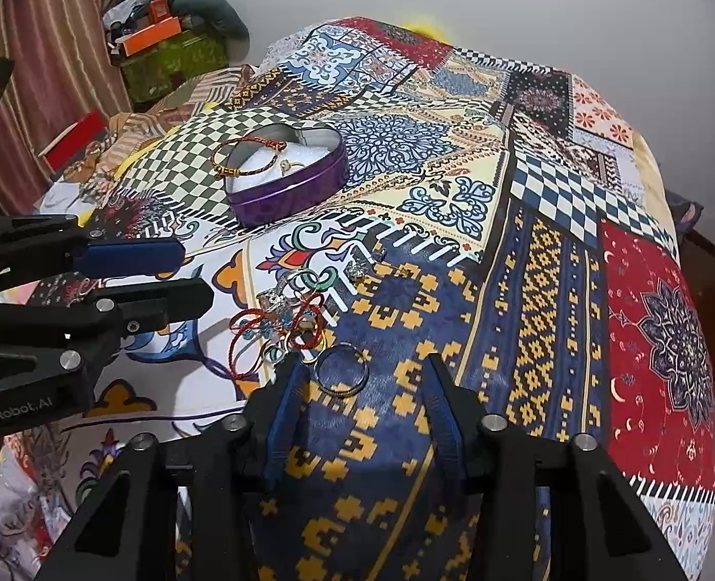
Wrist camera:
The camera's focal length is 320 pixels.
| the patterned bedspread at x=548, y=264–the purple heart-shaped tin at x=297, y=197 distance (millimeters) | 179 |
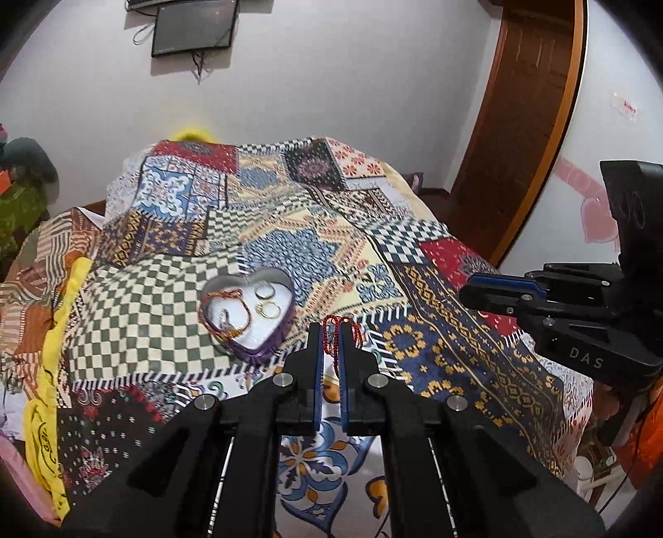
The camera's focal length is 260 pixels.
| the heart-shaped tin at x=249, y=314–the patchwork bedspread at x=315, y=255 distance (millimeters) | 123 |
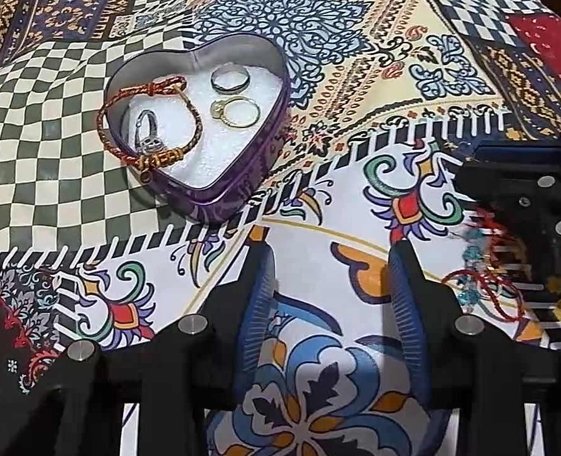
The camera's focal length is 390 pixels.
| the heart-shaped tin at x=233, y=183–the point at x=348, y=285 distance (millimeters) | 69 |
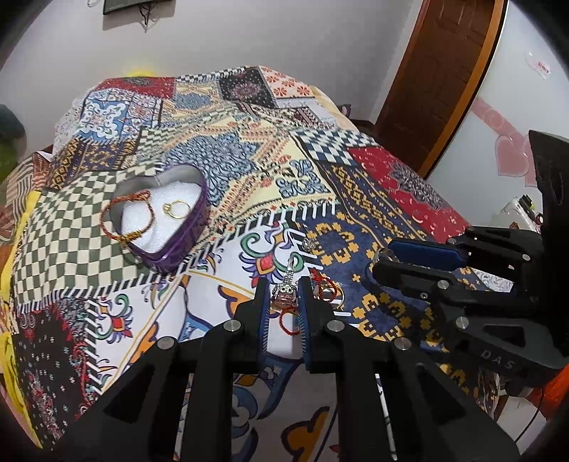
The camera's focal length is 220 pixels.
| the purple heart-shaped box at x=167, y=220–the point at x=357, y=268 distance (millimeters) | 160 |
